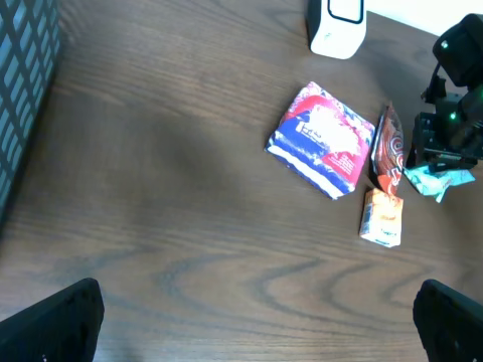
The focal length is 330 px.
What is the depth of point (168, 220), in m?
0.394
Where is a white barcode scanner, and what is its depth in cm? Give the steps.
Position in the image: (337, 16)
Opposite edges: (308, 29), (365, 29)
Size in the image = 365 - 308 = 57 px
Actual size ~ 9.5 cm
Depth = focal length * actual size / size in the image = 330 * 9.5 / 57 = 55.0 cm
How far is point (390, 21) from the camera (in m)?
0.700
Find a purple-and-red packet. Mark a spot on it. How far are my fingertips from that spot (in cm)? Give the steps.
Where the fingertips would meet: pixel (254, 297), depth ~ 9.5 cm
Purple-and-red packet: pixel (321, 137), depth ~ 46.4 cm
Forward = object depth - fingertip depth = 46.4 - 9.5 = 36.9 cm
Right of the fingertips ~ 9.2 cm
Down from the fingertips ~ -9.7 cm
Distance = sqrt(forward**2 + right**2 + down**2) = sqrt(36.9**2 + 9.2**2 + (-9.7)**2) = 39.2 cm
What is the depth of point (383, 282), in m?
0.474
